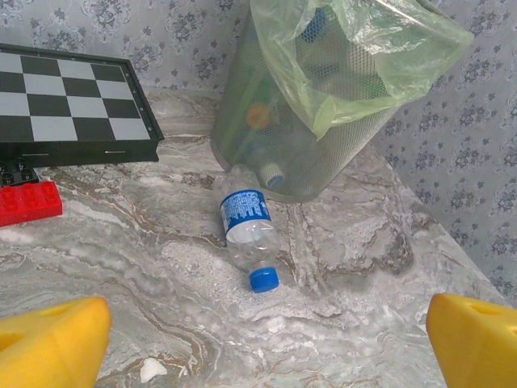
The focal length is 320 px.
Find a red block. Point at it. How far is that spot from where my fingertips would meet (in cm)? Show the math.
Where the fingertips would meet: pixel (266, 313), depth ≈ 9.3 cm
Red block: pixel (31, 201), depth ≈ 29.9 cm
Forward = object depth − fingertip depth = 29.9 − 9.3 = 20.6 cm
Right of the fingertips ≈ -22.2 cm
Down from the fingertips ≈ -2.8 cm
Distance = √(forward² + right² + down²) = √(20.6² + (-22.2)² + (-2.8)²) = 30.4 cm
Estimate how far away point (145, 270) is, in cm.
32.5
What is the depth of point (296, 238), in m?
0.44
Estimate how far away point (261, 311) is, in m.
0.35
